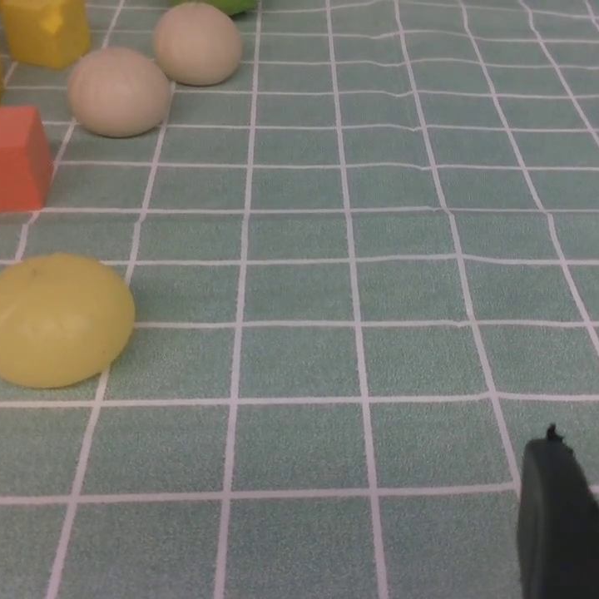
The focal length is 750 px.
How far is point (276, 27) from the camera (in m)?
0.503
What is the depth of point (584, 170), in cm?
38.5
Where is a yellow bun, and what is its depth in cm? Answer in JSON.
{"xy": [51, 323], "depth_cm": 25.1}
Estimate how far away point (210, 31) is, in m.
0.433
